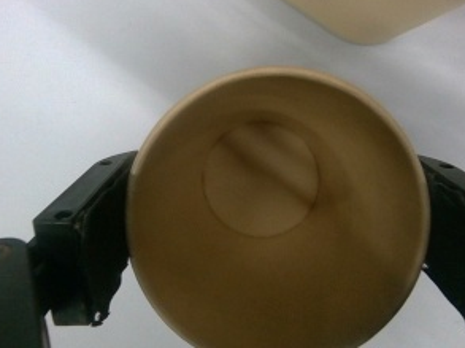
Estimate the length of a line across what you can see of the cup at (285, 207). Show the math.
Actual size ~ 6.8 cm
Opposite edges: (129, 207), (427, 207)
Apparent size = 427 - 129 = 298 px
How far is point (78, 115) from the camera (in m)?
0.17
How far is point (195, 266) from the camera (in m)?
0.10
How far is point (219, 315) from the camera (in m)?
0.09
